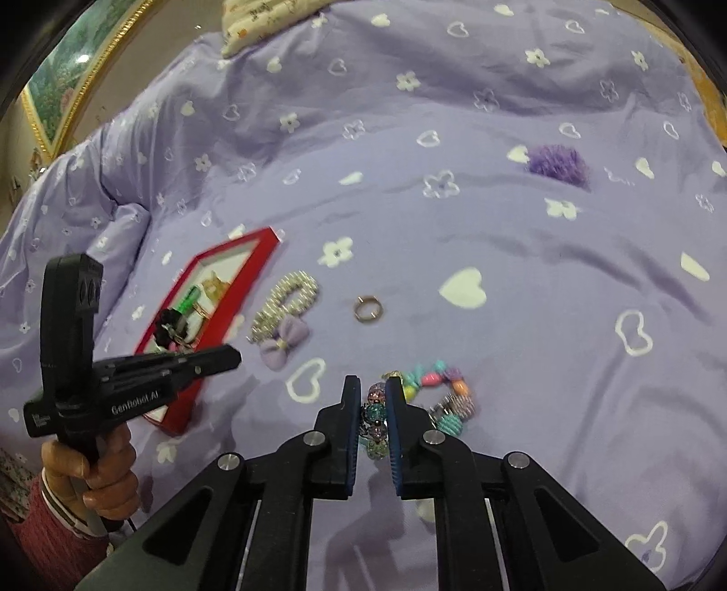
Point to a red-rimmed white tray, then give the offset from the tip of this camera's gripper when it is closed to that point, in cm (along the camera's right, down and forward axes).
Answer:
(261, 255), offset (-14.1, -11.0, 21.2)

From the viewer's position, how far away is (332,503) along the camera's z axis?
0.133 m

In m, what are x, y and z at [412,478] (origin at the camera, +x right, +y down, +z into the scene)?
(0.011, 0.043, 0.063)

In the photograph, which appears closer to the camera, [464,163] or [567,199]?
[567,199]

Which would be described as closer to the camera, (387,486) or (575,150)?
(387,486)

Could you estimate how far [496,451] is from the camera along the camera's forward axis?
4.84 inches

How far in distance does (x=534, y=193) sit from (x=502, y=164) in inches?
3.41

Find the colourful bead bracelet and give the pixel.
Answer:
(425,400)

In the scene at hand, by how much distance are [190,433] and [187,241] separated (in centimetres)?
49.1

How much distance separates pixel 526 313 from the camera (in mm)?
174

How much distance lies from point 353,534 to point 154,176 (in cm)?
89.4

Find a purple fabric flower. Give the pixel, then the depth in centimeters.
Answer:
(557,164), 22.6 centimeters

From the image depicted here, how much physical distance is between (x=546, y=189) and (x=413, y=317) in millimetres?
203

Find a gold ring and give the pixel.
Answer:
(368,309)

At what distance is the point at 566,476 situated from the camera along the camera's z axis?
0.326 feet

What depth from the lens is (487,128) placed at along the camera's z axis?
33.8 centimetres

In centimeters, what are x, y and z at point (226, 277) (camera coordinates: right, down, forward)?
(-21.6, -5.3, 38.0)

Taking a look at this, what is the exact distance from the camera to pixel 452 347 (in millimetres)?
183

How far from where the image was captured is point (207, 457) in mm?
176

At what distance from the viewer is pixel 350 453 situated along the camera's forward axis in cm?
7.3
